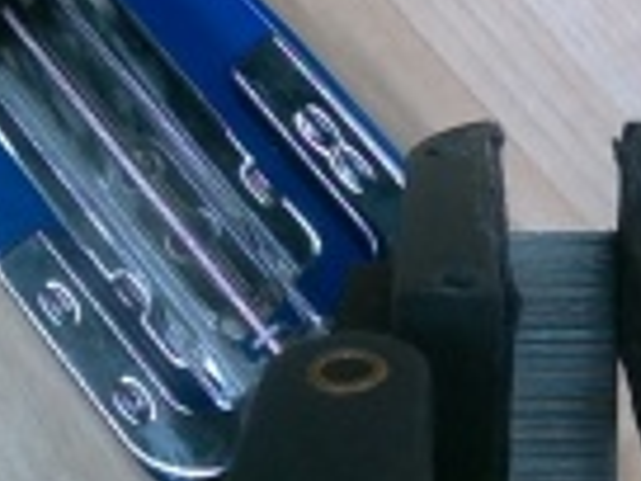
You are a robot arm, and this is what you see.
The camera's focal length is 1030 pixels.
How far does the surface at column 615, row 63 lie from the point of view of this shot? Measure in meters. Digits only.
0.158
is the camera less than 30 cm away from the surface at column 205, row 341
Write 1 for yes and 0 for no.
1
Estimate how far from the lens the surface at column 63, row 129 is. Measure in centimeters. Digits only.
15.3
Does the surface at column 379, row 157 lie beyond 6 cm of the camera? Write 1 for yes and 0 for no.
1
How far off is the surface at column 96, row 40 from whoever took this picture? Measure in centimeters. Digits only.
15.3
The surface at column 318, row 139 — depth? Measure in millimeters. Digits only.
147
